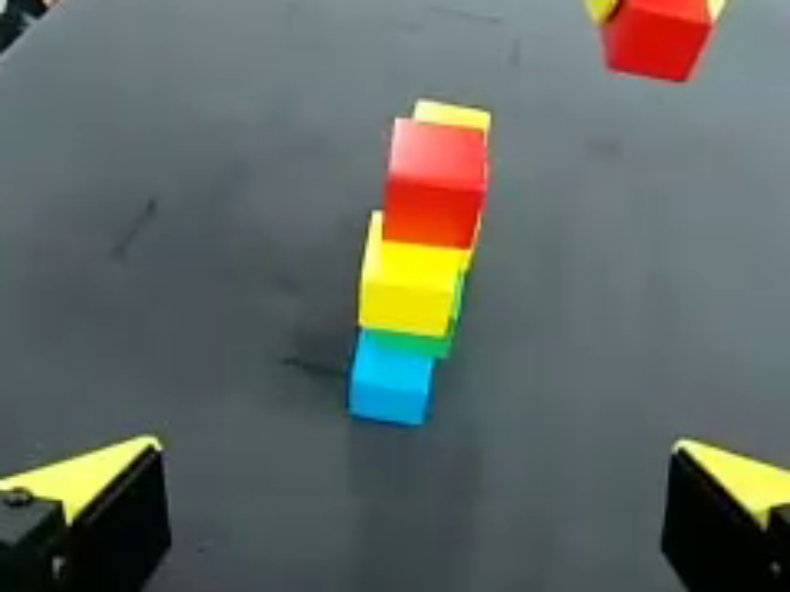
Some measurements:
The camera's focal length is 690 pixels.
What width must the gripper clear to close on the red cube at pixel (x=436, y=159)? No need to be exact. Answer: 3 cm.
The blue cube at pixel (x=393, y=379) is how far from the camera? No need to be exact. Answer: 26 cm.
Work out how far the yellow cube at pixel (x=406, y=281) is from the blue cube at pixel (x=393, y=379). No need to be exact. Answer: 6 cm.
Need depth of the red cube at pixel (x=436, y=159) from the camera. No need to be exact. Answer: 22 cm.
What depth would a depth sensor at the camera report for the yellow cube at pixel (x=406, y=281)? No need to be exact. Answer: 22 cm.
